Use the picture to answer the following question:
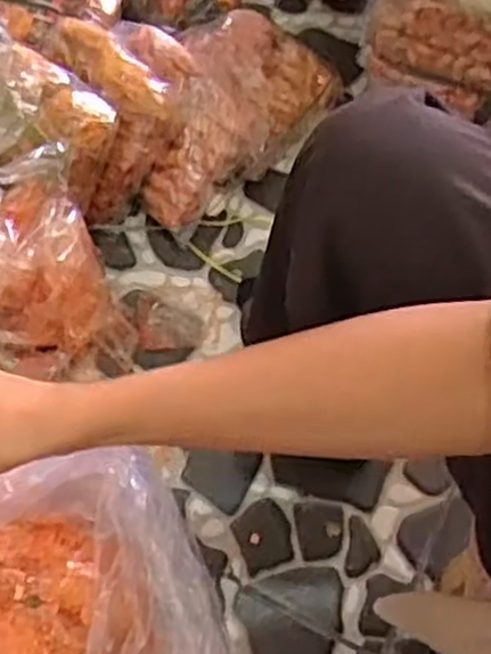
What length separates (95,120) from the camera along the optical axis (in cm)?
78.3

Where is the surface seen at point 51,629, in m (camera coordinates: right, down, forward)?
(-0.142, 0.220, 0.624)

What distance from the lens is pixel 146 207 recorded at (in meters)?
0.857

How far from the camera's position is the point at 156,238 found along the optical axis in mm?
835

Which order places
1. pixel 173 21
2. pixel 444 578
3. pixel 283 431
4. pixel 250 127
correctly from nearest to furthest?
pixel 283 431, pixel 444 578, pixel 250 127, pixel 173 21

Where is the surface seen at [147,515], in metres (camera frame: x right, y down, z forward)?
(-0.069, 0.131, 0.602)

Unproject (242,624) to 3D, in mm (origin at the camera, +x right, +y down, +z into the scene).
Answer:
(-4, 239, 701)

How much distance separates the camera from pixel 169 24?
0.928m

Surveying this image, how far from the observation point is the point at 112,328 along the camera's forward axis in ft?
2.555

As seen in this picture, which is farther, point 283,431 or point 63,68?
point 63,68

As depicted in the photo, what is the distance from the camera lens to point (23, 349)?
2.538 feet

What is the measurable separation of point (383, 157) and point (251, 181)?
18.90 inches

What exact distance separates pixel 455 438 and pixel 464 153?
131 millimetres

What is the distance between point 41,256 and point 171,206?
6.14 inches

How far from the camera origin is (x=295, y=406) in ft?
1.279

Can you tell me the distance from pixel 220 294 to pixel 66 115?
0.719 feet

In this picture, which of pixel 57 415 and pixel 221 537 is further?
pixel 221 537

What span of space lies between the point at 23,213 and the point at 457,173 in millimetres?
453

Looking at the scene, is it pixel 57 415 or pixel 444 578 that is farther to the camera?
pixel 444 578

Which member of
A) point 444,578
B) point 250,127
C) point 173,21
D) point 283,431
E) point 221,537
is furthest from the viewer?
point 173,21

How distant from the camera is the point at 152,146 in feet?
2.650

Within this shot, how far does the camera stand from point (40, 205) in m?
0.743

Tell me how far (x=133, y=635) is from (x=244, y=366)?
284mm
